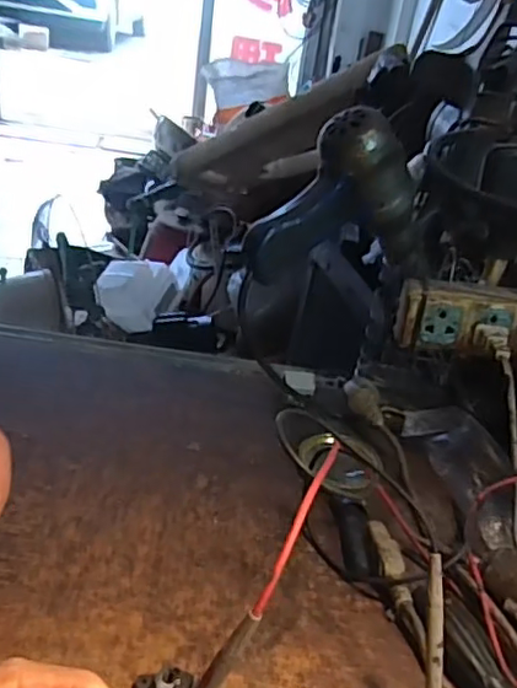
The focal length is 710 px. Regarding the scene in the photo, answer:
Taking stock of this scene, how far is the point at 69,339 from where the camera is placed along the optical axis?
69.3cm

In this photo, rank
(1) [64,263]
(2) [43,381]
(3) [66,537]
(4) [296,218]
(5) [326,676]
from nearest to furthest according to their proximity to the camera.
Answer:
(5) [326,676], (3) [66,537], (4) [296,218], (2) [43,381], (1) [64,263]

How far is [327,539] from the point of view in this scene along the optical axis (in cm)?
49.7

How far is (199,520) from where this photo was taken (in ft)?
1.613

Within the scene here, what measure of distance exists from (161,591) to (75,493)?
0.334 feet

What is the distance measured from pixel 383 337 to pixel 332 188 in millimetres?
162

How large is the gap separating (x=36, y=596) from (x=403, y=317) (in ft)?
1.132

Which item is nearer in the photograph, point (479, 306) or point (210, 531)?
point (210, 531)

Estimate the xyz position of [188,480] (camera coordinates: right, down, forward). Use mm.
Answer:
(-52, 102, 524)

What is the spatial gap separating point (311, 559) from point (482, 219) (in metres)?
0.319

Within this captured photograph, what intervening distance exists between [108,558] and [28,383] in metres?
0.202

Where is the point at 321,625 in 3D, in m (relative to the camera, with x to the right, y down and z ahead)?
(0.039, 0.176, 0.432)

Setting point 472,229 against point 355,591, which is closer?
point 355,591

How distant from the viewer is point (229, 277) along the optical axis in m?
1.930

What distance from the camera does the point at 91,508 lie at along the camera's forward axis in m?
0.484

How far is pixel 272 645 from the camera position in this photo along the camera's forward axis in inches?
16.35

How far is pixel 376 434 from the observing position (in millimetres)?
598

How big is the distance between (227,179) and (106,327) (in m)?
0.546

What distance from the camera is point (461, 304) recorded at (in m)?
0.565

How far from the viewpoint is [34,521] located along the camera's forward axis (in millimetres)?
462

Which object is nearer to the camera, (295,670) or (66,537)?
(295,670)

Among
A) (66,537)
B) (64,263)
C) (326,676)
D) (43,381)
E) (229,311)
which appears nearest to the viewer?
(326,676)

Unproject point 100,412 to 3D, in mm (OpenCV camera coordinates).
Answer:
(-128, 56, 577)
